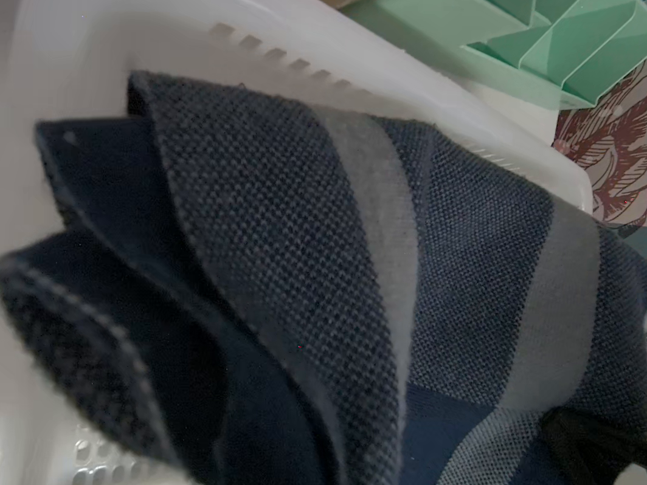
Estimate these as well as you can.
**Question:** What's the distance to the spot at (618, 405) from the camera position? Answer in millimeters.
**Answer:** 193

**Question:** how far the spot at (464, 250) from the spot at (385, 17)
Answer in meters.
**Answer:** 0.136

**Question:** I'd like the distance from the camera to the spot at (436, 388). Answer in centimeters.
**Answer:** 17.0

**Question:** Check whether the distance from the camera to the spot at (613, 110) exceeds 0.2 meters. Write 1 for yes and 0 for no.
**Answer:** 1

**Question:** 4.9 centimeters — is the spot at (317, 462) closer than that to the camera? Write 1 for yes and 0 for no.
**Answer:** 0

